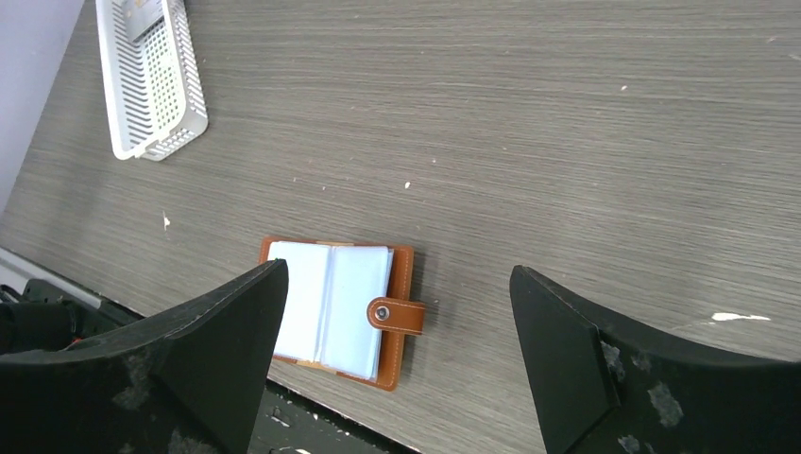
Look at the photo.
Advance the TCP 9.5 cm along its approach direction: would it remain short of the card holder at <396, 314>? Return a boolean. false
